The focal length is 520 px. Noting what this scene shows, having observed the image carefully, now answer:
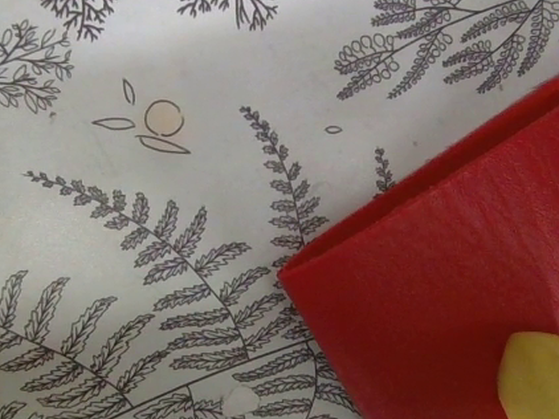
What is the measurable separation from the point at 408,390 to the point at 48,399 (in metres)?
0.068

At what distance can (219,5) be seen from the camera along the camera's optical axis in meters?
0.099

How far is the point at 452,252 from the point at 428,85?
0.035 m

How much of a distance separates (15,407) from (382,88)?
9.6cm

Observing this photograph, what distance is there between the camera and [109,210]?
0.098m

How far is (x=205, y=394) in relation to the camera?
0.341 feet

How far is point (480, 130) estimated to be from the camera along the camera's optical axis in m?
0.108

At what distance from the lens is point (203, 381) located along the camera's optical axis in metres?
0.104

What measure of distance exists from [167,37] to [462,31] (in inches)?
2.37

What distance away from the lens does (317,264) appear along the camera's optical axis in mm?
93

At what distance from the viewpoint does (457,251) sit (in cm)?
9.5

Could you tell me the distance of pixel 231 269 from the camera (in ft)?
0.338

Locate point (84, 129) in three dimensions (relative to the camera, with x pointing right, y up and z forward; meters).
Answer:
(-0.038, 0.015, 0.096)

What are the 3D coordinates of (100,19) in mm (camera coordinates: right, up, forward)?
(-35, 37, 95)

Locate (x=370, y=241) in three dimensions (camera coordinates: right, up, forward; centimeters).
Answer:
(1.6, -0.6, 9.3)

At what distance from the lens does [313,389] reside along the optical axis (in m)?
0.107

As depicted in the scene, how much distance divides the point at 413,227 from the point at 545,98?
43 mm

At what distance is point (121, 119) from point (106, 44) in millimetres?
15
